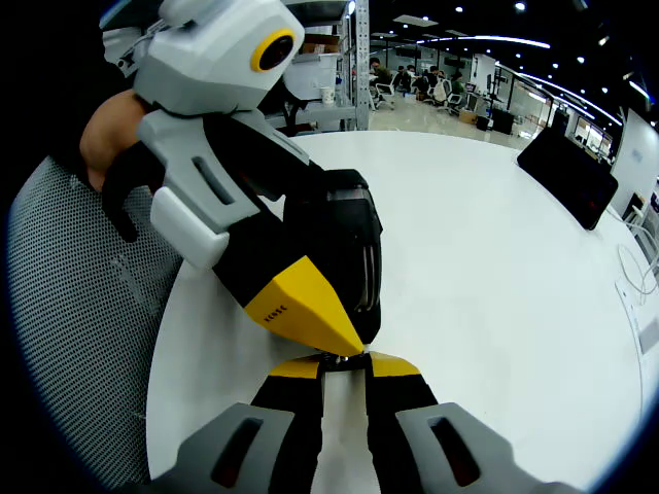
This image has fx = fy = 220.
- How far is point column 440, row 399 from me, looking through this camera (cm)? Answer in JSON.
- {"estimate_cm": 10}
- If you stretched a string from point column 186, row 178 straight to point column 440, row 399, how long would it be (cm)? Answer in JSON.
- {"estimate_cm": 17}
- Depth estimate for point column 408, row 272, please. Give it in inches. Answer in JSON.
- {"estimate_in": 6}
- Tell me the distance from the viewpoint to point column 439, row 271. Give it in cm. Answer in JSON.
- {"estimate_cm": 16}
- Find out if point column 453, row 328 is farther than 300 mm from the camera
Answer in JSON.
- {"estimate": false}
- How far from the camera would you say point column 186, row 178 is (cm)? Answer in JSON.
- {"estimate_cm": 6}
